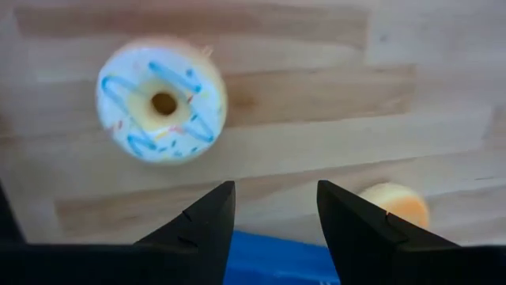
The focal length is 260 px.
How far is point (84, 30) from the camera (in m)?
0.16
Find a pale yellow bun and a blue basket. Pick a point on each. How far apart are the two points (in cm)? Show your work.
Pale yellow bun: at (394, 197), depth ~ 22.6 cm
Blue basket: at (269, 260), depth ~ 20.4 cm
Offset across the image ~ 12.1 cm
Depth offset = 22.6 - 20.4 = 2.2 cm
Distance = sqrt(offset across the image**2 + depth offset**2) = sqrt(12.1**2 + 2.2**2) = 12.3 cm
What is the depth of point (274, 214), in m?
0.23
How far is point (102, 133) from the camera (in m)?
0.18
